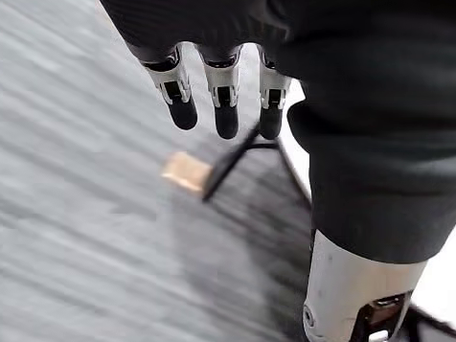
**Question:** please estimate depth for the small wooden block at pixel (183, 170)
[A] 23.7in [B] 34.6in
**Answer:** B

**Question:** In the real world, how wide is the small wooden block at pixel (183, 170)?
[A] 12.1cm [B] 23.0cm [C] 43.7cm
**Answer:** A

